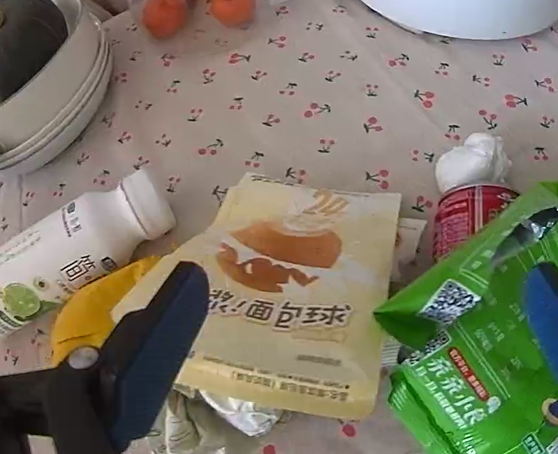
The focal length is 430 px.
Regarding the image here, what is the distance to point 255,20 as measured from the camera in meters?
0.337

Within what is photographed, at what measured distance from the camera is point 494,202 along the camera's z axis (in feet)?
0.609

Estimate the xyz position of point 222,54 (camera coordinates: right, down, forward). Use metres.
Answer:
(-0.049, -0.136, 0.326)

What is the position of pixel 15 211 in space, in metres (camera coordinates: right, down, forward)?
(-0.208, -0.002, 0.292)

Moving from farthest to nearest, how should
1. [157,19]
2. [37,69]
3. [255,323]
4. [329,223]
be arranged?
[157,19]
[37,69]
[329,223]
[255,323]

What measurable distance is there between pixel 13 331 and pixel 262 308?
8.11 inches

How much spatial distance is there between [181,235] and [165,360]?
17.4cm

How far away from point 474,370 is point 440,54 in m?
0.241

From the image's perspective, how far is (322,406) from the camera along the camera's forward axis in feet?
0.458

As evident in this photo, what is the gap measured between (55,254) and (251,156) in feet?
0.458

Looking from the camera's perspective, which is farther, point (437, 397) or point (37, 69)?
point (37, 69)

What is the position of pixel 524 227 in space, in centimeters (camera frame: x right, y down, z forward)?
(9.9, 0.3, 15.5)

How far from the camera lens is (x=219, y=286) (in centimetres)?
16.1

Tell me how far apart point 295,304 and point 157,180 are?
16.7 centimetres

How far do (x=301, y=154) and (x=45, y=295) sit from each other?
18.3cm

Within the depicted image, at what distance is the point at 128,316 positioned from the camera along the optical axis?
92 mm

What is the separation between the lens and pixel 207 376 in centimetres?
15.1

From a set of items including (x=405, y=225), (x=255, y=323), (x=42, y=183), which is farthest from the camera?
(x=42, y=183)

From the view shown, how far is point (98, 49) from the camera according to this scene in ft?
0.980

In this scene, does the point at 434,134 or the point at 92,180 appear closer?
the point at 434,134

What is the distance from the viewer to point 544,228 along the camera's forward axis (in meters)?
0.157

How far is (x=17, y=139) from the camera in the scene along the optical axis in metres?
0.261

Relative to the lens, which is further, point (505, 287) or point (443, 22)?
point (443, 22)
